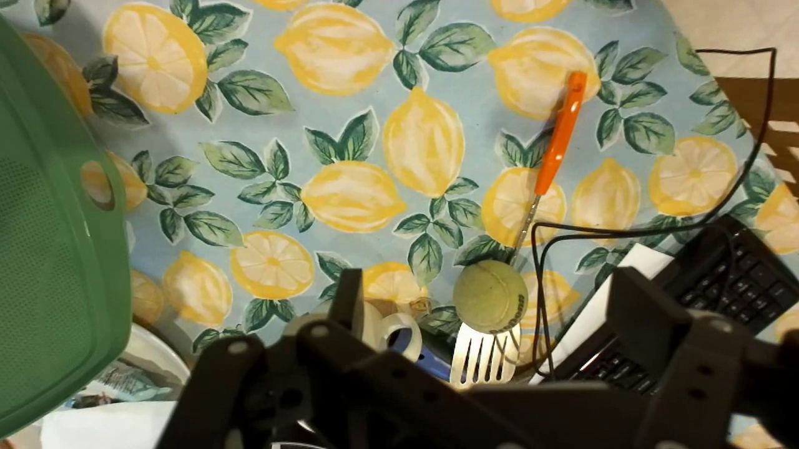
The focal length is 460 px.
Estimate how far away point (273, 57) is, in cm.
35.6
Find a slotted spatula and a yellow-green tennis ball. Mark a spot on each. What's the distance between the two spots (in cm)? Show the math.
Slotted spatula: at (486, 355), depth: about 45.5 cm
Yellow-green tennis ball: at (490, 295), depth: about 38.4 cm
Offset across the image: about 7.1 cm
Depth offset = 45.5 - 38.4 = 7.1 cm
Distance = sqrt(offset across the image^2 + depth offset^2) = sqrt(7.1^2 + 7.1^2) = 10.0 cm
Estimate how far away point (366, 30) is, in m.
0.350
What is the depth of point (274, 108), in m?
0.372
